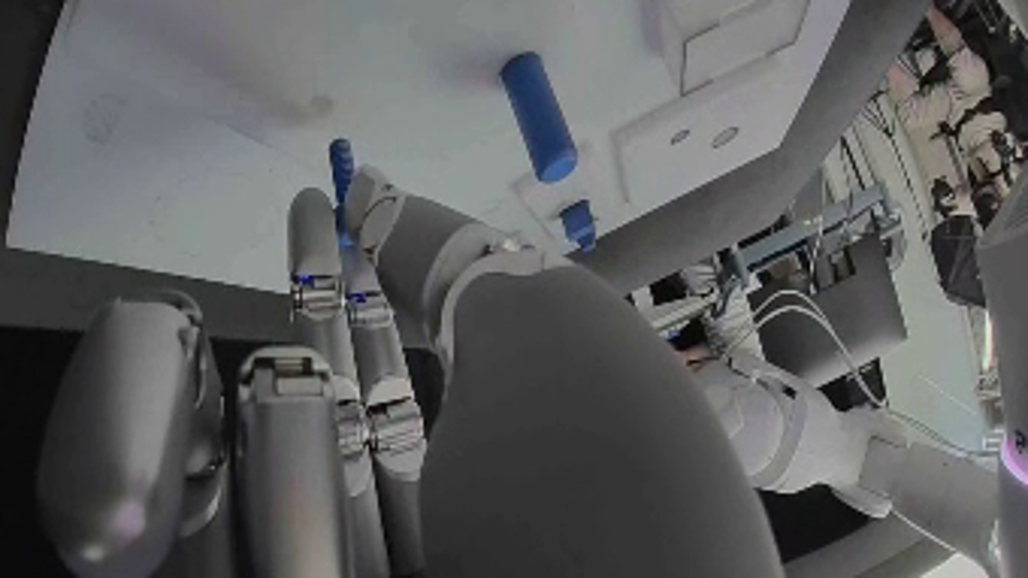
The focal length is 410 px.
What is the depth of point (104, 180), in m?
0.12
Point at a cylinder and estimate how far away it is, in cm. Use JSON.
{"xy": [542, 122], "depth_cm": 12.9}
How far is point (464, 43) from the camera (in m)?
0.13
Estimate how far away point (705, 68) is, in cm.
14.8
